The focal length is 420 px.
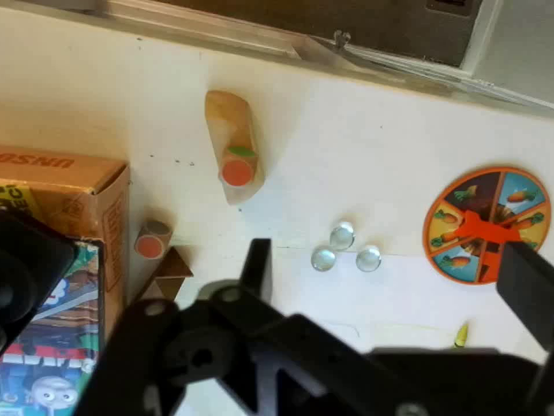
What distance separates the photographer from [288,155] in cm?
28.2

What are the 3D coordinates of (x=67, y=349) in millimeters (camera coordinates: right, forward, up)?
(-126, 264, -85)

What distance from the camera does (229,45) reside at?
0.883ft

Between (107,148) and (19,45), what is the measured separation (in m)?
0.072

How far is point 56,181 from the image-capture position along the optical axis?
236mm

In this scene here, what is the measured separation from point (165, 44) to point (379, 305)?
242mm

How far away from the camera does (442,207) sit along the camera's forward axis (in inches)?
11.82

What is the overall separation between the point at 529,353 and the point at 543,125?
206 millimetres

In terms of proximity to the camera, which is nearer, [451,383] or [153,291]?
[451,383]

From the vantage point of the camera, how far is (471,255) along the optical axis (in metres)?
0.318

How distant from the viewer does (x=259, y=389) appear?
0.321 feet

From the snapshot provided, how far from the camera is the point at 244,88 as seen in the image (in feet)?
0.867

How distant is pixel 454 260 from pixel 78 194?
26.2 centimetres

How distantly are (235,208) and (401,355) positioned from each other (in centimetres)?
21.5

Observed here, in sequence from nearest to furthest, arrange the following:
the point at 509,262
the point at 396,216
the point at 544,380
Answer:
the point at 544,380
the point at 509,262
the point at 396,216

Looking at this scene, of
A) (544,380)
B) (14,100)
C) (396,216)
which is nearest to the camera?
(544,380)

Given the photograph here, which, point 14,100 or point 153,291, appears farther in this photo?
point 153,291

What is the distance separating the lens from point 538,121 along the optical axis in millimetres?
276

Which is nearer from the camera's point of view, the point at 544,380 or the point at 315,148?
the point at 544,380

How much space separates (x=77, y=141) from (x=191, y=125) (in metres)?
0.073

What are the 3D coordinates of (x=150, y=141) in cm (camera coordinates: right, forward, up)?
(-8.0, 27.7, 4.3)

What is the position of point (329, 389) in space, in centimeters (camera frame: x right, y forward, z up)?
(0.9, 7.5, -3.3)

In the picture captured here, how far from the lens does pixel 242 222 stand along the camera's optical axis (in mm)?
302
